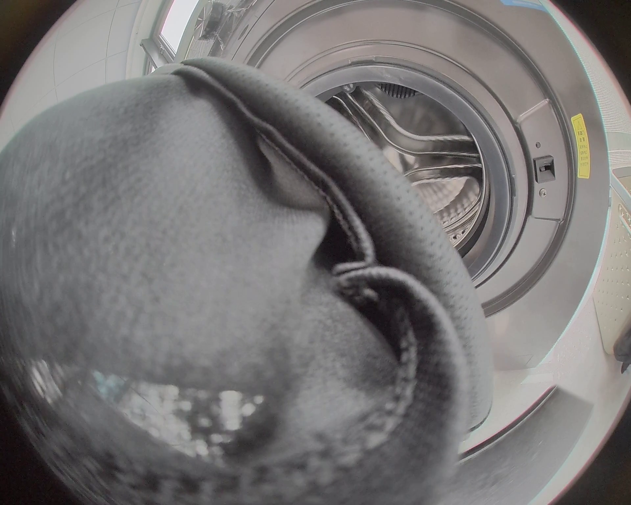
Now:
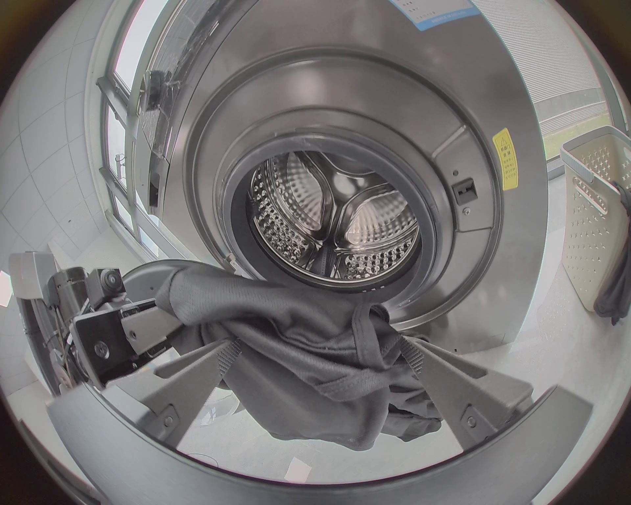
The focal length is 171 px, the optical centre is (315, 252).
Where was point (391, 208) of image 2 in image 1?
[440, 197]
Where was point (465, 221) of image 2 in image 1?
[539, 204]
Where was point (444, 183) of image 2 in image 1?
[526, 153]
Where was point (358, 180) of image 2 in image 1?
[408, 157]
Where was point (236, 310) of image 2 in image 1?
moved
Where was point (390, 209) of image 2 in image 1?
[439, 198]
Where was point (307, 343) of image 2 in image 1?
moved
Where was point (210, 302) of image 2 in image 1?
moved
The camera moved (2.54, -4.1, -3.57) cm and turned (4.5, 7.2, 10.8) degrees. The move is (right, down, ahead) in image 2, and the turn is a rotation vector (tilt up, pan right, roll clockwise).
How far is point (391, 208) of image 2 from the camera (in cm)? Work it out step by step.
In image 1: (440, 197)
Lens distortion: too large to triangulate
Estimated depth ≈ 45.9 cm
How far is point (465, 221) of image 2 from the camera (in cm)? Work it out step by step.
In image 1: (539, 204)
Lens distortion: too large to triangulate
Estimated depth ≈ 14.0 cm
